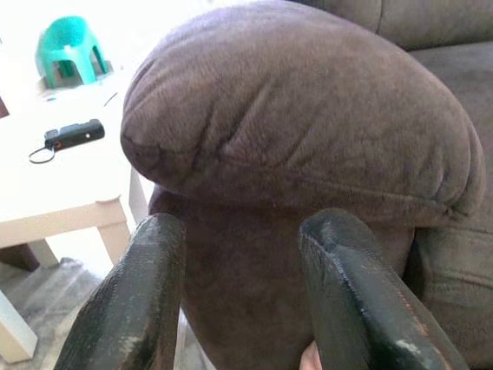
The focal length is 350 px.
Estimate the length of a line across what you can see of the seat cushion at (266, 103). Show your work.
Actual span ≈ 22.2 cm
Edges: (129, 87), (473, 129)
Span in the image = √((473 − 129)² + (129 − 87)²) = 347 px
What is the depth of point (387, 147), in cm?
19.6
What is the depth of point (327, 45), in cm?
20.8
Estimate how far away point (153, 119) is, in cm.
20.2
